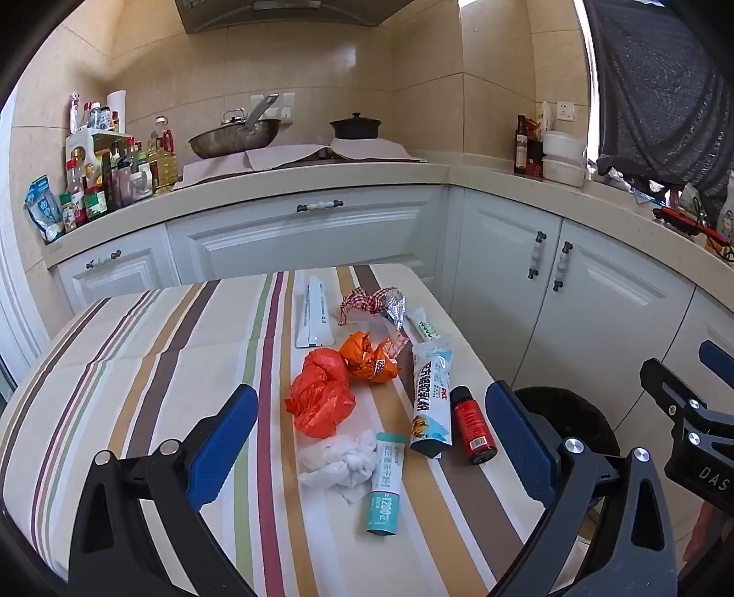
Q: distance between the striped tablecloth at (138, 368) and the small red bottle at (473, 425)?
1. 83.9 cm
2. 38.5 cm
2. 38.5 cm
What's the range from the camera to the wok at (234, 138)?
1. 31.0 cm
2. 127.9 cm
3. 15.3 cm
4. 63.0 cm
4. 63.0 cm
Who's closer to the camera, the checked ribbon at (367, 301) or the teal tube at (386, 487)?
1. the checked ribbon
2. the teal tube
2. the teal tube
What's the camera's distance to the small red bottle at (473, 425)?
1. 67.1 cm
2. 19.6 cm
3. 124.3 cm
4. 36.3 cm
2. 19.6 cm
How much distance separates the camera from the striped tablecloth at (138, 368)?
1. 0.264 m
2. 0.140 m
1. 0.264 m
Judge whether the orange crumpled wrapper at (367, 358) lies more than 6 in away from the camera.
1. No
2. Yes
2. Yes
